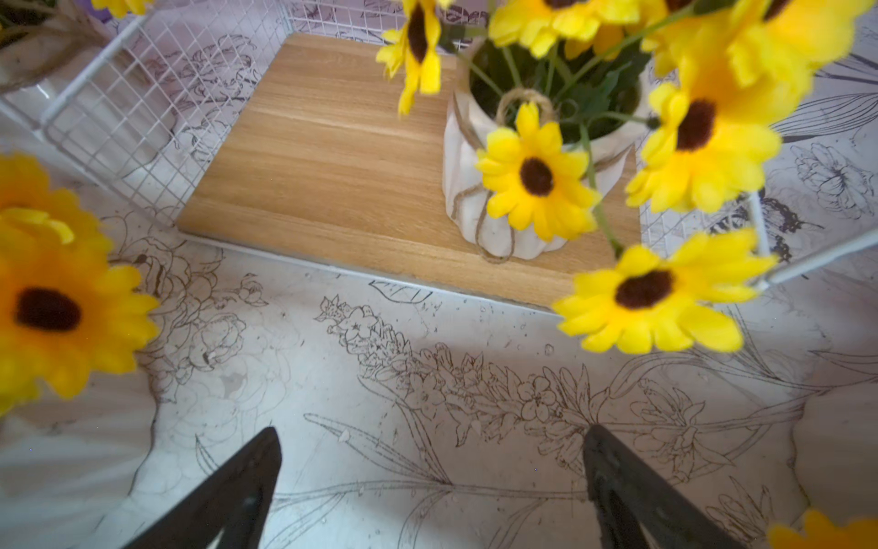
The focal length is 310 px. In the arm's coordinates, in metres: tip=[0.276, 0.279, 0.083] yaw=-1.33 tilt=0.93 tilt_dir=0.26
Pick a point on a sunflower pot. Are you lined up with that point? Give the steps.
Sunflower pot: pixel (611, 147)
Where the gripper would land if lowered straight down: (435, 440)
Gap right in the image ≈ 0.068 m
Gap up in the image ≈ 0.097 m
Image right, in the arm's axes = (cos(yaw), sin(yaw)) = (cos(-1.33), sin(-1.33)) = (0.238, -0.971)
Image up, in the arm's axes = (-sin(yaw), cos(yaw)) = (0.971, 0.238)
Move = gap right × image right + gap up × image up = 0.068 × (0.238, -0.971) + 0.097 × (0.971, 0.238) = (0.110, -0.043) m
New position = tip + move = (0.276, 0.279) + (0.110, -0.043) = (0.386, 0.236) m
Distance to move = √(0.110² + (-0.043)²) = 0.118 m
Lined up (within 0.02 m)? 0.118 ≥ 0.02, so no
